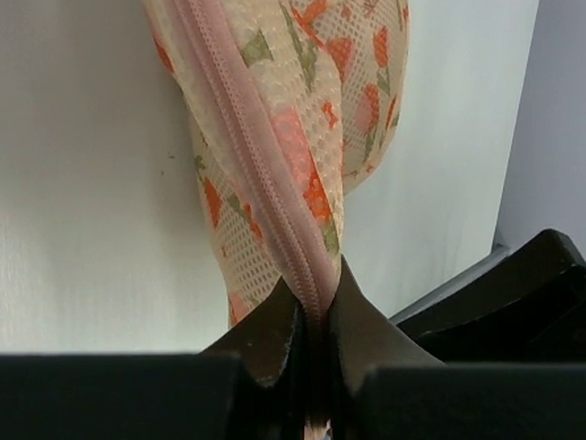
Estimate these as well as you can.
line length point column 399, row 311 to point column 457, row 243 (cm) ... 12.1
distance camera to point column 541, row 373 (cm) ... 3.3
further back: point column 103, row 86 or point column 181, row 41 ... point column 103, row 86
